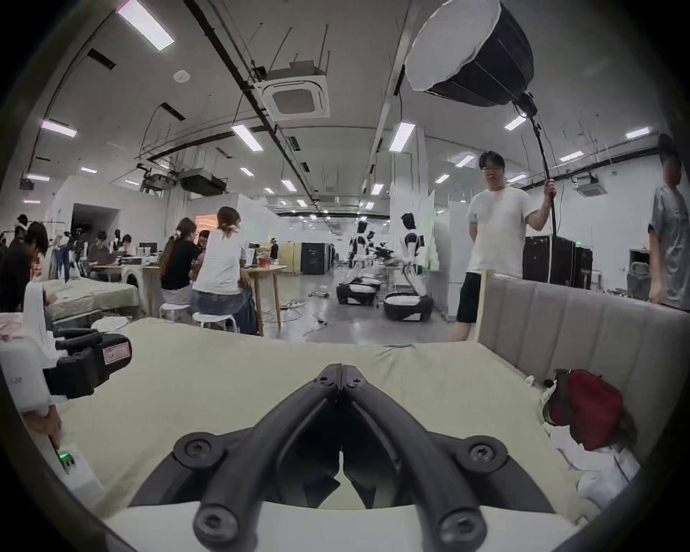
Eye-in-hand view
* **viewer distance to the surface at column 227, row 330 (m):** 1.27
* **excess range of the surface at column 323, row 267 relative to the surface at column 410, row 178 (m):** 2.38
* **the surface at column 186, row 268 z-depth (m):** 1.37
